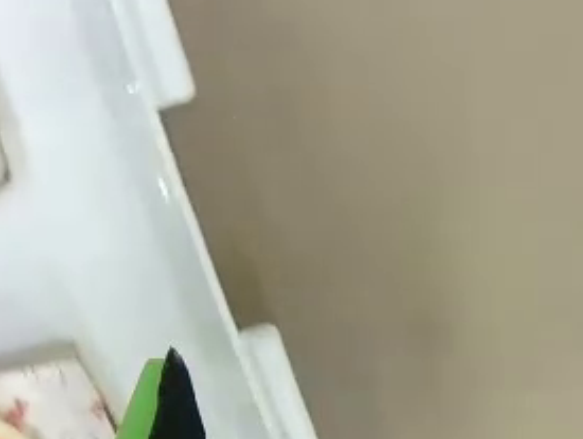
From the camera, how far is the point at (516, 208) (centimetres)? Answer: 33.6
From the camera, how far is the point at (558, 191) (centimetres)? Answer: 33.7
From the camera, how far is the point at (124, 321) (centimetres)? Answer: 31.8
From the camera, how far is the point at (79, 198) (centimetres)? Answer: 29.5
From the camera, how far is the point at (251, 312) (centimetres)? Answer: 33.1
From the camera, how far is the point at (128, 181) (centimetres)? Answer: 29.5
